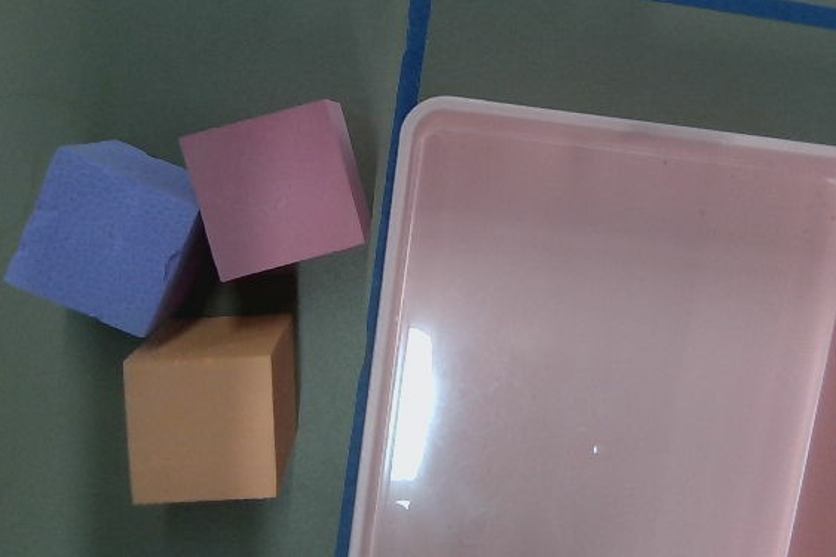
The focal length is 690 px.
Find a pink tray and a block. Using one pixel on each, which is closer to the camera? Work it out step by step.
Pink tray: pixel (619, 300), depth: about 34.5 cm
Block: pixel (276, 184), depth: about 27.3 cm
Comparison: 27.3 < 34.5
Closer to the camera: block
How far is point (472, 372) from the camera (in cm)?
34.6
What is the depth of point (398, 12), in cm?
32.3
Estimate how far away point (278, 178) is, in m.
0.273
